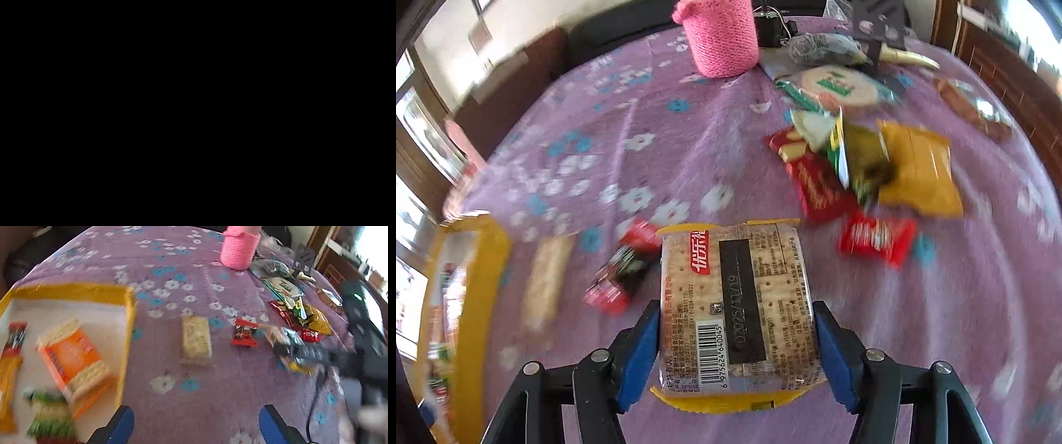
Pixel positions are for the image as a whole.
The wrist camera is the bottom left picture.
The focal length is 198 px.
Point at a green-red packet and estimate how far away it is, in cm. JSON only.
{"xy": [51, 420], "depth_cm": 13.4}
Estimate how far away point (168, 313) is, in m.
0.291
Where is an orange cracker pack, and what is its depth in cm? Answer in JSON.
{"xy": [73, 359], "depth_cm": 18.2}
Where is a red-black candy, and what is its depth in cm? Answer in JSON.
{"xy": [244, 334], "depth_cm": 28.2}
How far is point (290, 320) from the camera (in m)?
0.347
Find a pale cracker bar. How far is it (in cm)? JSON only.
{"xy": [195, 340], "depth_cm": 25.7}
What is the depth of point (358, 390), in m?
0.152
